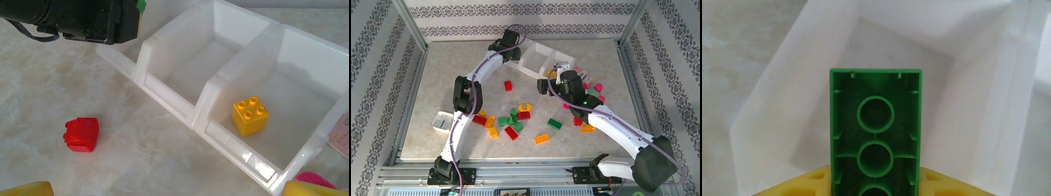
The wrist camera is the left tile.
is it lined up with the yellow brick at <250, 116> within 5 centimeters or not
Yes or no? No.
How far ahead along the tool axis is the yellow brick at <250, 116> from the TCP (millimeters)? 186 millimeters.
